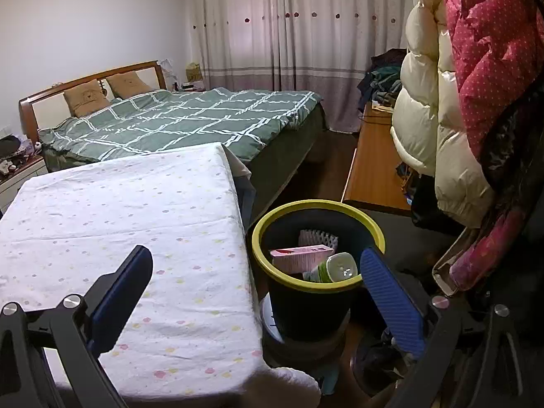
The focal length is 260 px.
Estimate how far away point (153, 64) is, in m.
2.872
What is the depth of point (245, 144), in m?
1.141
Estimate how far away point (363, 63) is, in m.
2.489
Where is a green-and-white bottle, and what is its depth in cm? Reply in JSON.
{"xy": [335, 268], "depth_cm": 35.2}
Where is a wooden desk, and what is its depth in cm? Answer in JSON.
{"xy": [374, 164], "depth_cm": 93.6}
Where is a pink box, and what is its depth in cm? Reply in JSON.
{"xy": [302, 255], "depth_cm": 45.9}
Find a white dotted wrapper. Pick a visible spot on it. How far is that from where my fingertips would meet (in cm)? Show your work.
Where the fingertips would meet: at (257, 248), depth ~ 12.9 cm
White dotted wrapper: at (316, 238), depth ~ 52.3 cm
Ahead = object depth - fingertip depth = 52.3 - 12.9 = 39.4 cm
Right of the fingertips ~ 12.9 cm
Down from the fingertips ~ 9.2 cm
Straight-line distance = sqrt(ahead**2 + right**2 + down**2) = sqrt(39.4**2 + 12.9**2 + 9.2**2) = 42.5 cm
